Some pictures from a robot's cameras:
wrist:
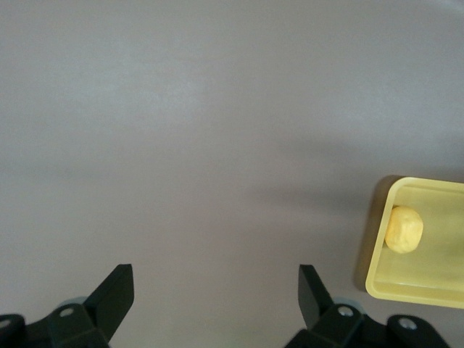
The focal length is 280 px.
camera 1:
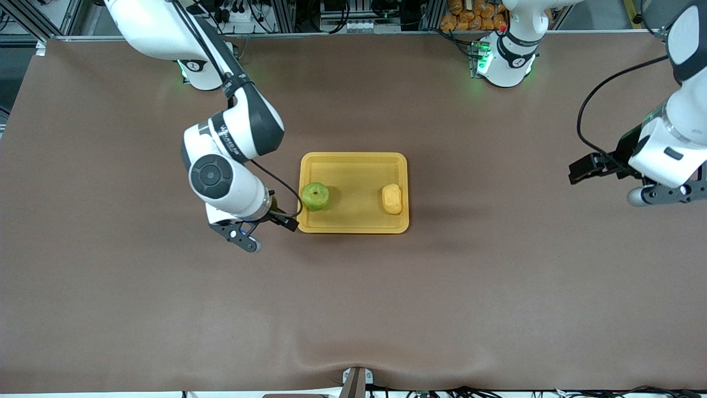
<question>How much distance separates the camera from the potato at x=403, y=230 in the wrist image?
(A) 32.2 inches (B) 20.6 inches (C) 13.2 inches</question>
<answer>(B)</answer>
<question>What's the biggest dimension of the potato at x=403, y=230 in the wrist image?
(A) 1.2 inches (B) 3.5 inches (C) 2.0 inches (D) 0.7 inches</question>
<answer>(B)</answer>
